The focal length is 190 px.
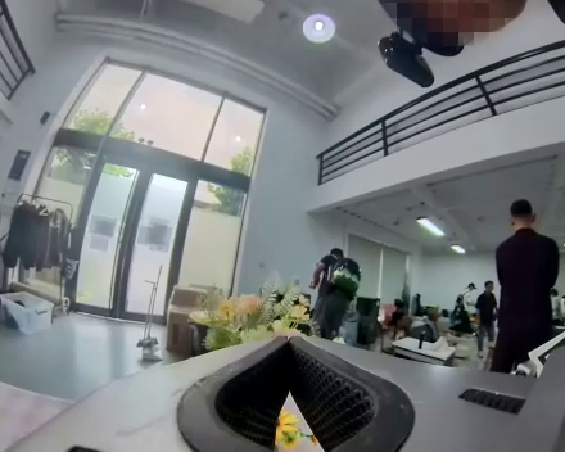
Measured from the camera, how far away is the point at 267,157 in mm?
3517

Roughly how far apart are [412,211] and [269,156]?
303.2 cm

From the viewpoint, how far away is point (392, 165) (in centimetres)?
235.5

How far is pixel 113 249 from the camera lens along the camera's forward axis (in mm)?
2278

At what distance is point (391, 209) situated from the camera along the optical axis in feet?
12.120

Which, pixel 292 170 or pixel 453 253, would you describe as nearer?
pixel 292 170

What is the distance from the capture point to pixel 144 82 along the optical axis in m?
2.716

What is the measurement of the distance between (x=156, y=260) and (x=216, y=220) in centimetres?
113.9

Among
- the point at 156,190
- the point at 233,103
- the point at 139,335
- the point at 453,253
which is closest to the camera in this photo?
the point at 139,335

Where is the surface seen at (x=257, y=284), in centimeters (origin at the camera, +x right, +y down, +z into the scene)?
(-41.3, 95.9, 307.6)

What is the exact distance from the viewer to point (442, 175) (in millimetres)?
1851

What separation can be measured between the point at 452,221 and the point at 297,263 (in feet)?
10.619

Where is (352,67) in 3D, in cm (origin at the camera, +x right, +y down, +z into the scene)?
(146.1, -339.3, 339.6)

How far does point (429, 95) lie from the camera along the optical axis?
81.20 inches

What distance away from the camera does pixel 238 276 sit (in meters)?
2.951

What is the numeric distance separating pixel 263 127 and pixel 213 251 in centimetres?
252.1

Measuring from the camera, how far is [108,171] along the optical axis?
2.347m

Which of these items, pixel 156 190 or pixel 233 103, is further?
pixel 233 103

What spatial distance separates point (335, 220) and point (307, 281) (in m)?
1.484

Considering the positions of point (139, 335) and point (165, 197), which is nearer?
point (139, 335)

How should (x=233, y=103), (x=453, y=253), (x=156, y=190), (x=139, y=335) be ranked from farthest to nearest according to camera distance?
(x=453, y=253)
(x=233, y=103)
(x=156, y=190)
(x=139, y=335)

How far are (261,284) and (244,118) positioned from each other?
322.2cm

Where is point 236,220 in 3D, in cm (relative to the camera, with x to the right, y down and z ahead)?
(-78.9, -10.6, 331.6)
